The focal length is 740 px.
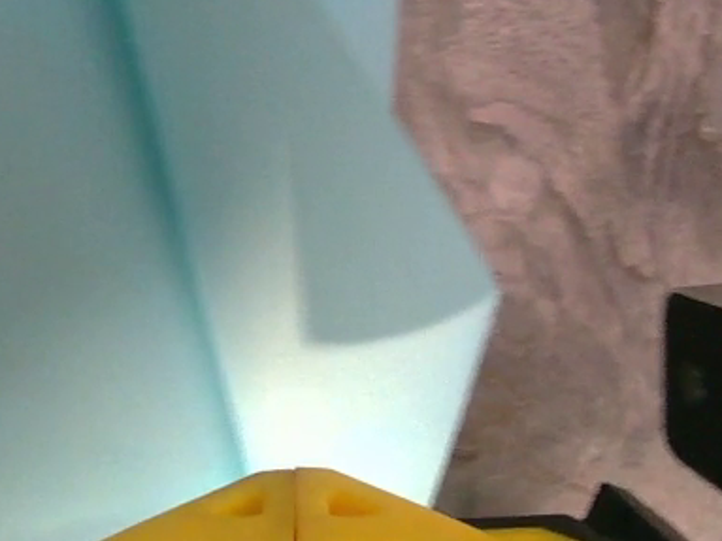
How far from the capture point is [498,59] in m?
0.183

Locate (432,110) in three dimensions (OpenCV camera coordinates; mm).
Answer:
(16, -36, 168)

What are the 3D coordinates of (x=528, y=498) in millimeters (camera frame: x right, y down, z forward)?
(49, 67, 228)

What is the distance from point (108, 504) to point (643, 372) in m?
0.208

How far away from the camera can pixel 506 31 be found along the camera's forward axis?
0.603 feet

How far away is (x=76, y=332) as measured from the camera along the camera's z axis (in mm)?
113

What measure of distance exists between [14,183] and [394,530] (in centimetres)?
7.1

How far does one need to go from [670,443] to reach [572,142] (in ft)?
0.274

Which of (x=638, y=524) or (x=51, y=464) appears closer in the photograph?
(x=51, y=464)

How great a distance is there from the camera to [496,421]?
0.208m

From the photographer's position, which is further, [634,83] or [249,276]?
[634,83]

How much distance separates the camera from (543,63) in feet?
0.650

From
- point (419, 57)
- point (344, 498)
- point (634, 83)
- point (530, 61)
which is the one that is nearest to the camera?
point (344, 498)

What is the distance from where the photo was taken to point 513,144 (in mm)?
194

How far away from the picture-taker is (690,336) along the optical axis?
0.177 meters

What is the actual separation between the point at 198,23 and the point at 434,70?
66mm

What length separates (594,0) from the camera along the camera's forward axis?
0.695ft

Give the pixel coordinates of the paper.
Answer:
[44,249]
